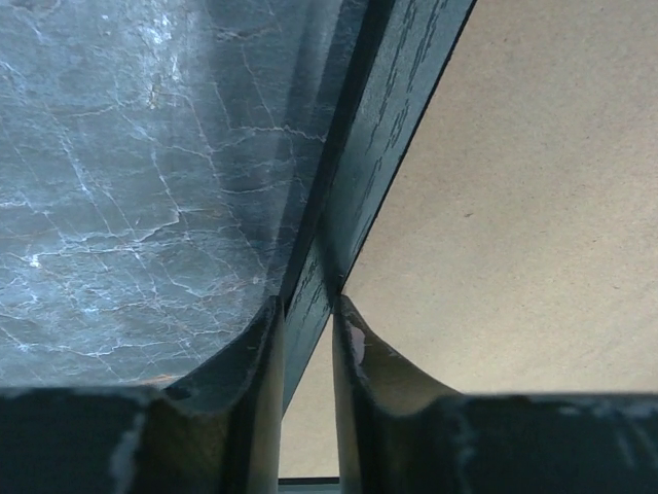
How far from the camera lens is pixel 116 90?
0.101m

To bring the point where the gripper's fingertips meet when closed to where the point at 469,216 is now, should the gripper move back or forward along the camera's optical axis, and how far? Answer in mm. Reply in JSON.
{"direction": "back", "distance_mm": 18}

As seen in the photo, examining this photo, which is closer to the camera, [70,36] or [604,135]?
[70,36]

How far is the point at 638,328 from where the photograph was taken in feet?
0.628

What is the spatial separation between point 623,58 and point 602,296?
0.100m

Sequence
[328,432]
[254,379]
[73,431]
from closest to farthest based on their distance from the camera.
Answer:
[73,431]
[254,379]
[328,432]

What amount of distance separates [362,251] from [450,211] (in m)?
0.029

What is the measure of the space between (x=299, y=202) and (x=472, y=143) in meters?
0.051

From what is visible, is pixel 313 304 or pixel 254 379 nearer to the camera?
pixel 254 379

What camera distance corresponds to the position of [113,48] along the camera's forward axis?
0.095 meters

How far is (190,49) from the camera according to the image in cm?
9.7

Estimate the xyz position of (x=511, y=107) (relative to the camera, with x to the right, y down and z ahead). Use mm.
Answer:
(43, -33, 106)

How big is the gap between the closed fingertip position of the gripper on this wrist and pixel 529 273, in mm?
77

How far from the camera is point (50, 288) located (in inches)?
5.84

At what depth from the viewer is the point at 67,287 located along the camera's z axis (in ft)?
0.488

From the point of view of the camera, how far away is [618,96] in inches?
4.21

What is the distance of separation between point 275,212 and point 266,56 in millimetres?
48

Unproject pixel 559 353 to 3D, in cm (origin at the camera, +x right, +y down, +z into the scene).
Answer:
(10.3, 4.8, 20.1)

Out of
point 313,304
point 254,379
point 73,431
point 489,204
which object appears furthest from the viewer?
point 313,304

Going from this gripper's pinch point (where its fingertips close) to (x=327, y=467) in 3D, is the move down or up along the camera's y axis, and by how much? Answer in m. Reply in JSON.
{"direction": "down", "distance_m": 0.128}

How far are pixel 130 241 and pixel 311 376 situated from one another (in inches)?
4.07

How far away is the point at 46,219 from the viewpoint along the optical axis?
0.126 m

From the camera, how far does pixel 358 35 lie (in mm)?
99

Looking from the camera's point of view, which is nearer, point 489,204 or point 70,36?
point 70,36

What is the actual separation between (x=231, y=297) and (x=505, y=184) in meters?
0.100

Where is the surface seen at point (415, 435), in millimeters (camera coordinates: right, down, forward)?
(7, 15, 34)

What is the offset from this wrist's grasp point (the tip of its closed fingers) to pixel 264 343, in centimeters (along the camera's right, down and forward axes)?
(-0.7, 0.2, -5.1)
